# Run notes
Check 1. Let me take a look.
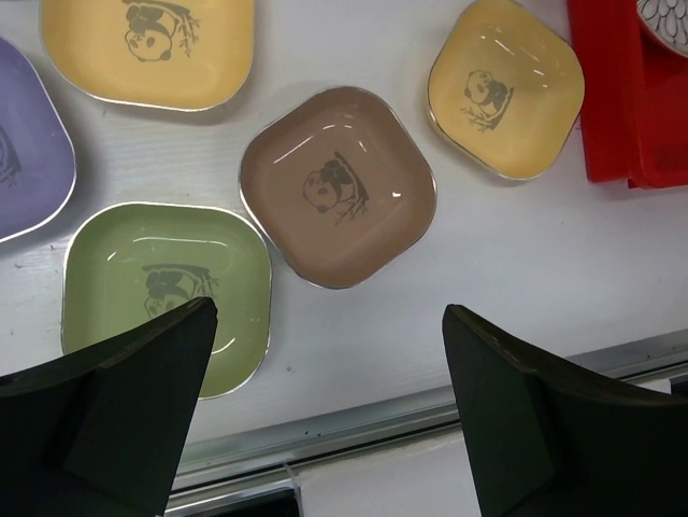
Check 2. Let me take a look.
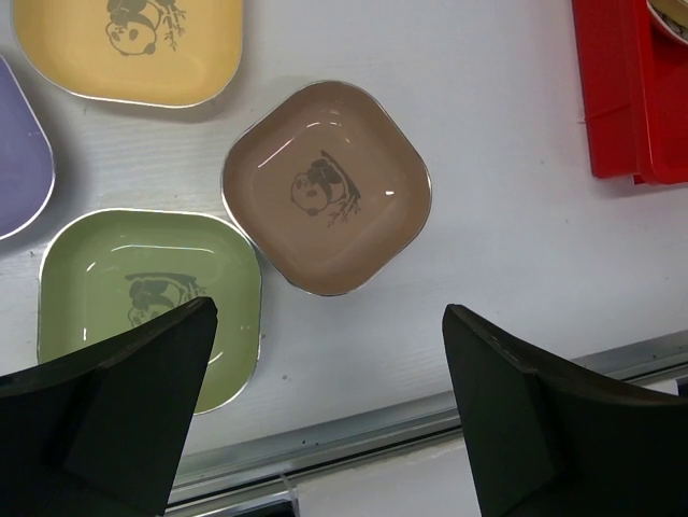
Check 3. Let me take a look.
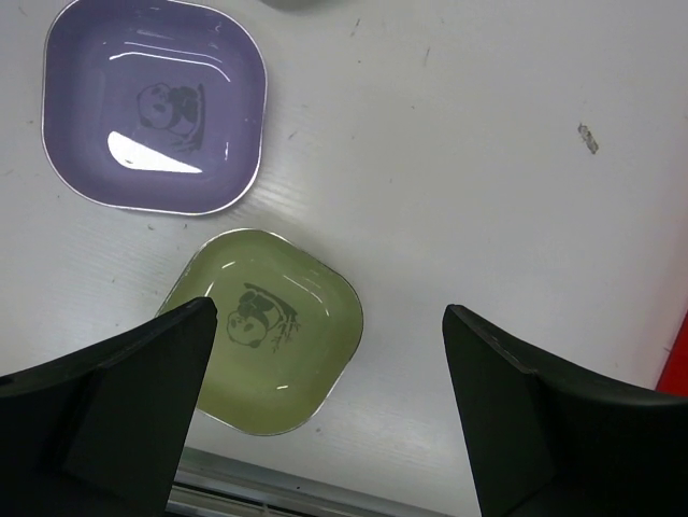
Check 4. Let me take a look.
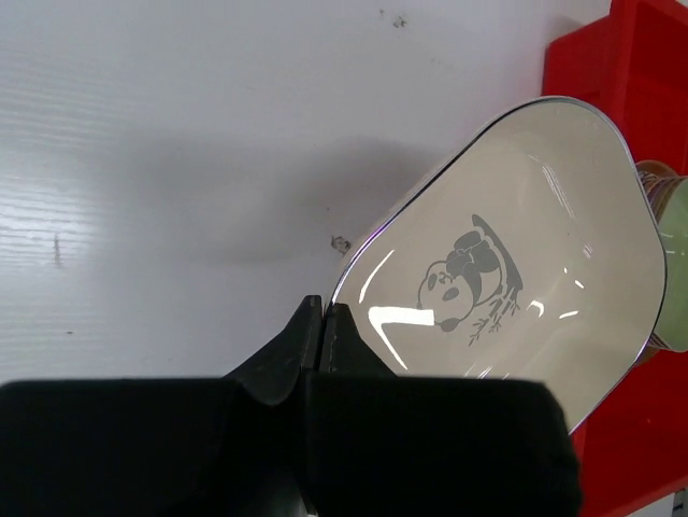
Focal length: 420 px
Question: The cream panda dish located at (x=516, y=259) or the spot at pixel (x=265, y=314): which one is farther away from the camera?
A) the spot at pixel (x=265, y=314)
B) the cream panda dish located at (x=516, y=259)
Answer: A)

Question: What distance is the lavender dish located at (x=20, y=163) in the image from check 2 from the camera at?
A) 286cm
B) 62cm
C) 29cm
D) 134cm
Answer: C)

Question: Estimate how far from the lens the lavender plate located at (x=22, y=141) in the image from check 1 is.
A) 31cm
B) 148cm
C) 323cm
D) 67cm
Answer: A)

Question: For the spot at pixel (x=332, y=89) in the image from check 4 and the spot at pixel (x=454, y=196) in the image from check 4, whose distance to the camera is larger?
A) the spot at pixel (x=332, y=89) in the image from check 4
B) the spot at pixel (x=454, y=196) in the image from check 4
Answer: A)

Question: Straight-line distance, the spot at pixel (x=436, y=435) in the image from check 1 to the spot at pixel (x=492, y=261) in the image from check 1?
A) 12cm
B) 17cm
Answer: B)

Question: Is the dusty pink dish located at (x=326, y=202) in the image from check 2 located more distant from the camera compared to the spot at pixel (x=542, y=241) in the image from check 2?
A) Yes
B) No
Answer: B)

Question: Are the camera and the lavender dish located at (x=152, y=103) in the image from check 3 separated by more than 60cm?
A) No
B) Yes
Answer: A)

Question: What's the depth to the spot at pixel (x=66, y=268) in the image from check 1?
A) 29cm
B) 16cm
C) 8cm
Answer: A)

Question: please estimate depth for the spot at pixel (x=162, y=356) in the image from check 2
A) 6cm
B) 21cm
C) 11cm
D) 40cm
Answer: C)

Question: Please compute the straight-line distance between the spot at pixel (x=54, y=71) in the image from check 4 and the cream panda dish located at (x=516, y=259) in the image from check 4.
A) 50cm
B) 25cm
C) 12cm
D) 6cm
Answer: B)

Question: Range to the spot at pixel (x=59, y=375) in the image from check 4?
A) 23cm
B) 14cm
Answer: A)

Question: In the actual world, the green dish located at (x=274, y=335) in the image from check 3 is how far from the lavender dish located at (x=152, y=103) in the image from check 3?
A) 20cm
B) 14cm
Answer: A)

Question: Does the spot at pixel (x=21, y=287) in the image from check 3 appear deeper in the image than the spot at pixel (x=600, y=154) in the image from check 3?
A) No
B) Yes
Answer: A)

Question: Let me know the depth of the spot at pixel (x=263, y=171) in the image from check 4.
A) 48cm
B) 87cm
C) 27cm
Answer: C)

